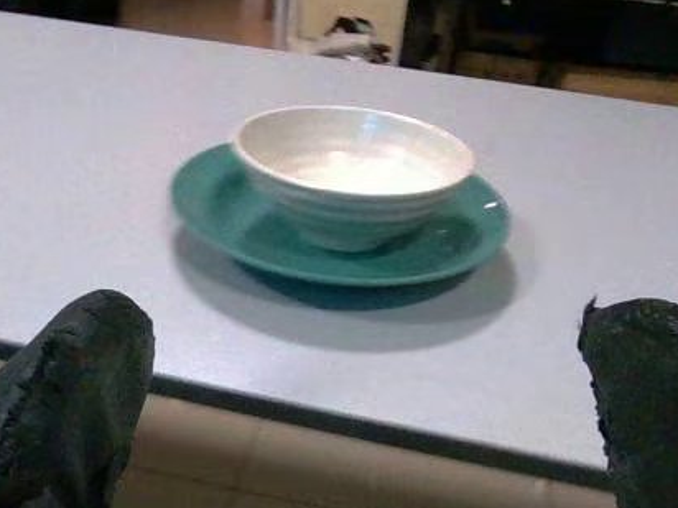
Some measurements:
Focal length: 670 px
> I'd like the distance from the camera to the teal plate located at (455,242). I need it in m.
about 0.410 meters
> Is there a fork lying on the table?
No, there isn't.
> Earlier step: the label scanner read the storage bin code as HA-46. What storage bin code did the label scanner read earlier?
HA-46
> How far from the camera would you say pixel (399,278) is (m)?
about 0.361 meters
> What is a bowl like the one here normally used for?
Holding food such as soup.
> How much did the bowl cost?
Can't tell from the photo.
